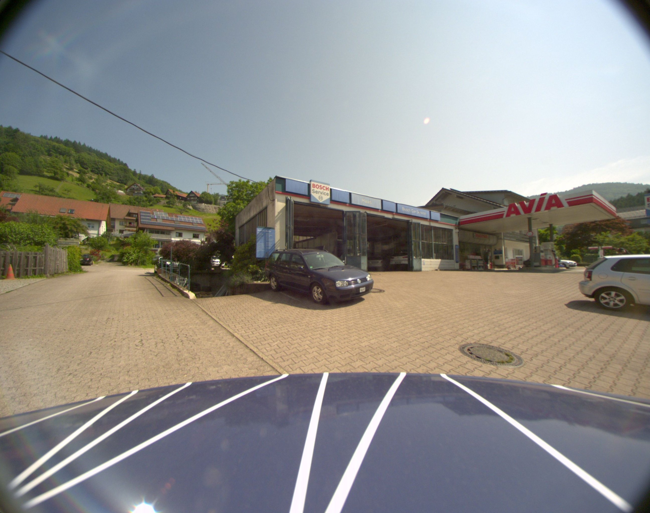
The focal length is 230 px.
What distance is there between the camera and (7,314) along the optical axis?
5870mm

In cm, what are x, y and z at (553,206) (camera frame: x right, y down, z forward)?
(1505, -349, 1509)

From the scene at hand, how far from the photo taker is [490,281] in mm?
11492

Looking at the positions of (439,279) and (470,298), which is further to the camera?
(439,279)

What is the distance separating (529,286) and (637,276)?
15.3 ft

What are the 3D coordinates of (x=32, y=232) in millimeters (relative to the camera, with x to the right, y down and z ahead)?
(-23819, -2179, 18524)

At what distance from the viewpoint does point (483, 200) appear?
79.8ft

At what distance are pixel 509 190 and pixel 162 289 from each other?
3291cm

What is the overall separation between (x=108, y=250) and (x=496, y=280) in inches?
2606

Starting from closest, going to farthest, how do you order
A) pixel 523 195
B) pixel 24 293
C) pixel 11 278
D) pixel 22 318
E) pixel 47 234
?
pixel 22 318, pixel 24 293, pixel 11 278, pixel 47 234, pixel 523 195

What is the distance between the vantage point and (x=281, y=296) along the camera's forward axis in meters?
7.94

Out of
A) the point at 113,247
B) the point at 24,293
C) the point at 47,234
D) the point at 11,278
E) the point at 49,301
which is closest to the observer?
the point at 49,301

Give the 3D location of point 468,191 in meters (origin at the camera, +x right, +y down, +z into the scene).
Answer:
(17.74, -8.38, 28.56)

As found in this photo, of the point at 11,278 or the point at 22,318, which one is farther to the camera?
the point at 11,278

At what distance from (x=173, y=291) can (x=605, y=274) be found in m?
14.1

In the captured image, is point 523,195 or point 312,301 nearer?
point 312,301

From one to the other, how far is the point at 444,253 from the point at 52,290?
23.4 m

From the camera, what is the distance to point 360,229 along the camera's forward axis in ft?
45.6

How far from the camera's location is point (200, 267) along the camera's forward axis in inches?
694

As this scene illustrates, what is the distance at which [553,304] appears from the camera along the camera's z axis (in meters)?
6.84

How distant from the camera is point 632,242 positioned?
29.8m

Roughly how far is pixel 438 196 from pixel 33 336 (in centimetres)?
3296

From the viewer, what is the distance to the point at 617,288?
5.72 m
